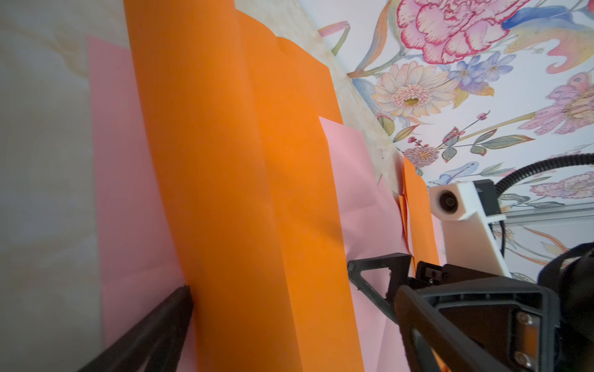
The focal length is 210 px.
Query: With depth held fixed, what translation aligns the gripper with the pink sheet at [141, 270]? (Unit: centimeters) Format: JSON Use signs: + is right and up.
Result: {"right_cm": -6.5, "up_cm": 1.6}
